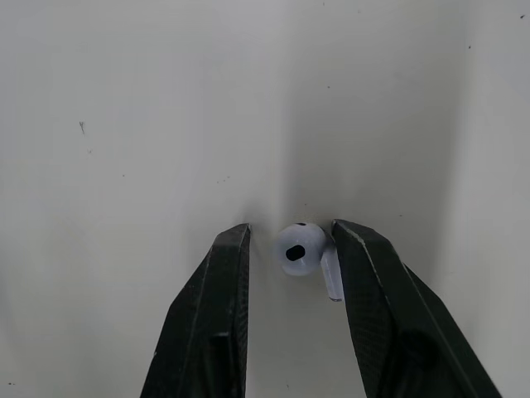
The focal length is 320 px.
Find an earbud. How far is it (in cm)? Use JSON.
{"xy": [304, 248], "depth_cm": 9.7}
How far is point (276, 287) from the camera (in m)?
0.106
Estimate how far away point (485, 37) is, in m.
0.082
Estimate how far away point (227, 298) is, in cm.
6.5
